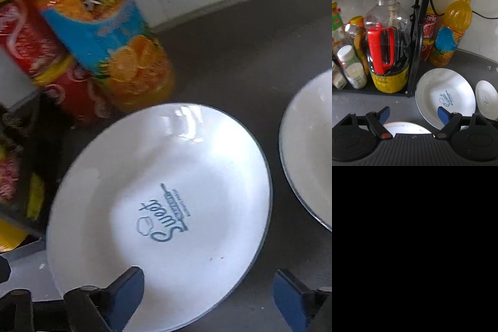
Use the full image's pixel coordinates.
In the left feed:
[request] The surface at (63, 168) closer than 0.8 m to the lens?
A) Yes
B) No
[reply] A
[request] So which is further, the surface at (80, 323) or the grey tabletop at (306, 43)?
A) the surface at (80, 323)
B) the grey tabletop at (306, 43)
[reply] B
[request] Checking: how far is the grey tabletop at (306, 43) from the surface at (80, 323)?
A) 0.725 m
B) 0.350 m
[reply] B
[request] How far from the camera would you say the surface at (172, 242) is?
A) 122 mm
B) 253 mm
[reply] B
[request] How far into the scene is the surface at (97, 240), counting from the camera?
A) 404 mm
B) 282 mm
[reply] B
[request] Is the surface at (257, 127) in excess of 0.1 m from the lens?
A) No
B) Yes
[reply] B
